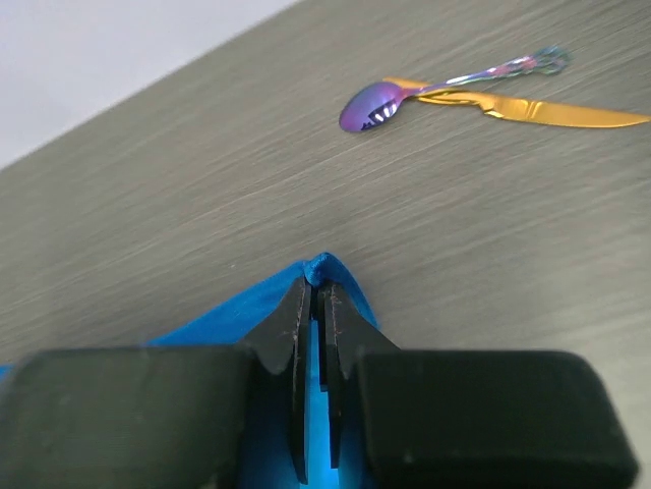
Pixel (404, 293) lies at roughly 34.0 cm from the camera.
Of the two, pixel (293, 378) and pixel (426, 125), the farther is pixel (426, 125).
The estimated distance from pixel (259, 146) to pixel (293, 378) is 37.1 cm.
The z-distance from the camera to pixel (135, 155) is 48.4 cm.
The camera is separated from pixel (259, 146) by 42.3 cm.
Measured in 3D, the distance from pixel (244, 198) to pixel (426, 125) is 19.4 cm.
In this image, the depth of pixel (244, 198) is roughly 41.6 cm.
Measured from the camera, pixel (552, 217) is 31.3 cm away.
